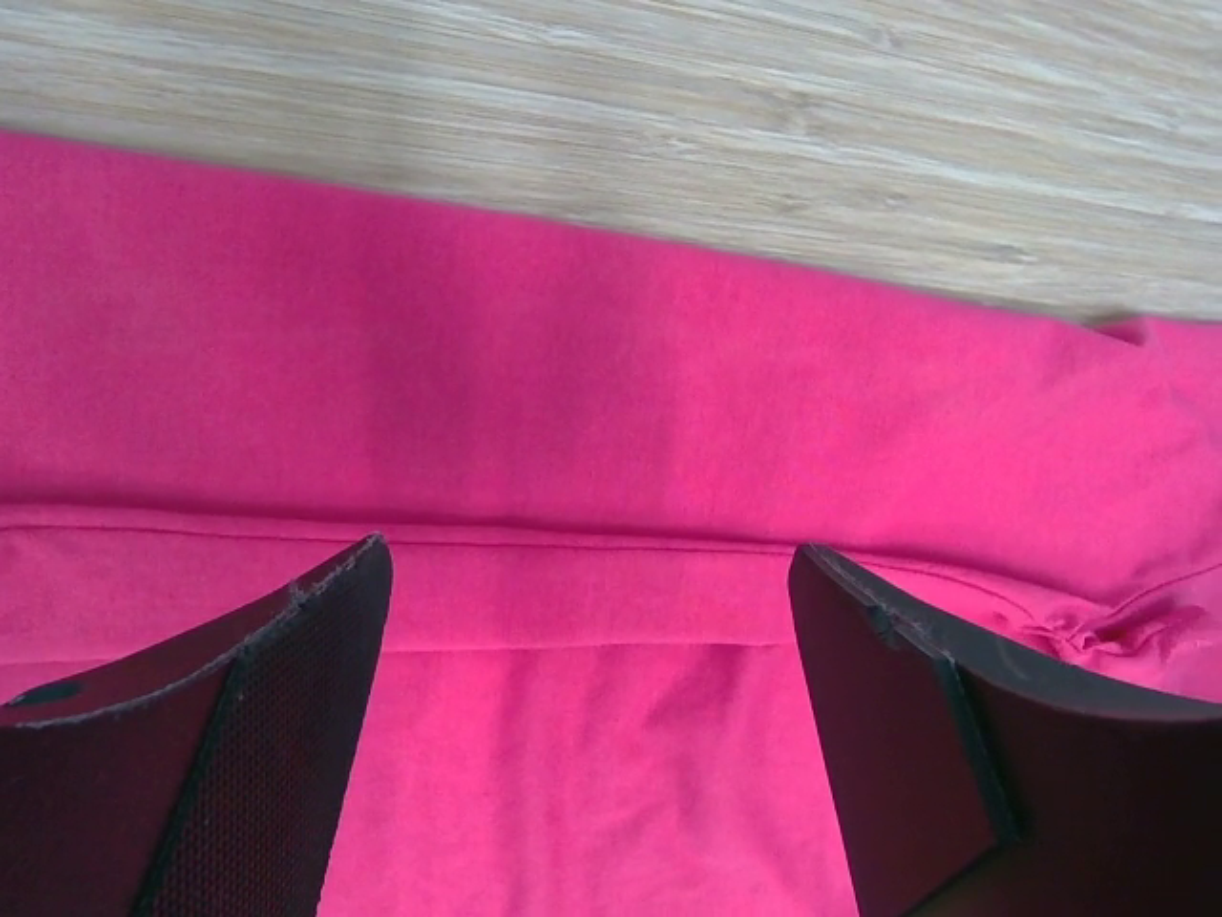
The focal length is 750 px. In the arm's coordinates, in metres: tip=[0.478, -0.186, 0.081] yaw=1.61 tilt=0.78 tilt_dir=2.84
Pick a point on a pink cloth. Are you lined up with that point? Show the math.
Pink cloth: at (592, 430)
Where the gripper would land if lowered vertically: (528, 497)
Offset right in the picture: about 0.018 m
Offset up in the picture: about 0.017 m
Picture right, in the arm's axes = (cos(yaw), sin(yaw)) = (cos(1.61), sin(1.61)) = (-0.039, 0.999)
Picture up, in the arm's axes = (-sin(yaw), cos(yaw)) = (-0.999, -0.039)
Move = offset right * picture right + offset up * picture up = 0.018 * (-0.039, 0.999) + 0.017 * (-0.999, -0.039) = (-0.018, 0.017) m
Target = tip + move = (0.478, -0.186) + (-0.018, 0.017) = (0.460, -0.169) m
Distance to move = sqrt((-0.018)^2 + 0.017^2) = 0.025 m
Lined up (within 0.02 m)? 0.025 >= 0.02, so no
